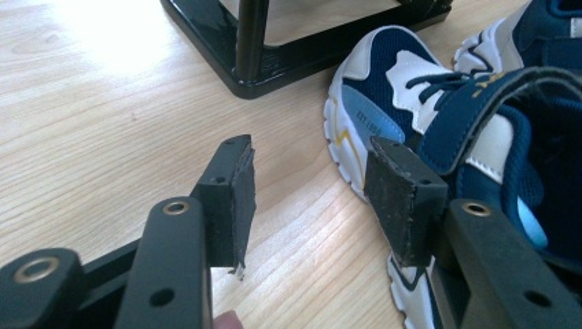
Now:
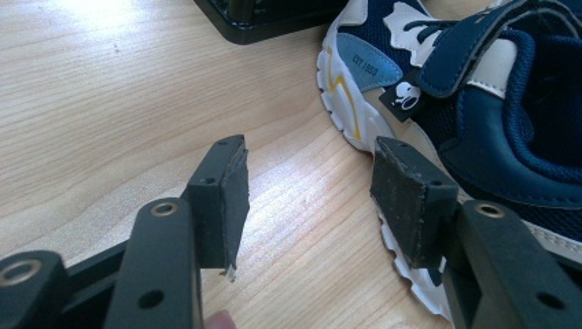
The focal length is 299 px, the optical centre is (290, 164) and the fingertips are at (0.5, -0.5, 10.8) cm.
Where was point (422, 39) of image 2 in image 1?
[423, 99]
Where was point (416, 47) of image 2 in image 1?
[418, 108]
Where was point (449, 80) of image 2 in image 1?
[448, 157]
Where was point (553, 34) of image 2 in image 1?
[557, 98]
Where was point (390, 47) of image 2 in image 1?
[392, 106]
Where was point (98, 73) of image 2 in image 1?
[117, 144]
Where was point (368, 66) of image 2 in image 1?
[372, 125]
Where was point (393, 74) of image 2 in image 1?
[395, 137]
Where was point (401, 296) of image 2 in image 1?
out of view
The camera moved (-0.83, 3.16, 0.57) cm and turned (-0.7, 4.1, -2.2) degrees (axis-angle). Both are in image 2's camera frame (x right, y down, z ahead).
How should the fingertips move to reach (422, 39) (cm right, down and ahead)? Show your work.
Match in image 1: (423, 99)
Lens distortion: small
Without the rotation = (423, 99) rotated by (0.7, -4.1, 2.2) degrees = (401, 102)
Disparity in y = 102 - 39 = 63 px
Pixels from centre = 102 - 164 = -62 px
Depth = (focal length * move down - pixels from centre * move ahead) / disparity = (299 * 3.16 - (-62) * 0.57) / 63 = (944.84 - (-35.34)) / 63 = 980.18 / 63 = 15.6 cm
Right of the camera = (x - centre x) * depth / focal length = (422 - 290) * 15.6 / 299 = 6.9 cm
Down from the camera = (y - centre y) * depth / focal length = (39 - 164) * 15.6 / 299 = -6.5 cm
From the fingertips = (right, down, depth) - fingertips = (6.9, -6.5, 15.6) - (0.5, -0.5, 10.8) = (6.4, -6.0, 4.8) cm
Would the fingertips close on that exact spot? no
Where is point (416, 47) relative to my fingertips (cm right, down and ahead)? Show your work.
Match in image 1: (418, 108)
Lens distortion: small
Without the rotation = (418, 108) rotated by (0.7, -4.1, 2.2) degrees = (396, 110)
Disparity in y = 110 - 47 = 63 px
Pixels from centre = 110 - 164 = -54 px
Depth = (focal length * move down - pixels from centre * move ahead) / disparity = (299 * 3.16 - (-54) * 0.57) / 63 = (944.84 - (-30.78)) / 63 = 975.62 / 63 = 15.5 cm
Right of the camera = (x - centre x) * depth / focal length = (416 - 290) * 15.5 / 299 = 6.5 cm
Down from the camera = (y - centre y) * depth / focal length = (47 - 164) * 15.5 / 299 = -6.1 cm
From the fingertips = (right, down, depth) - fingertips = (6.5, -6.1, 15.5) - (0.5, -0.5, 10.8) = (6.0, -5.6, 4.7) cm
Would the fingertips close on that exact spot? no
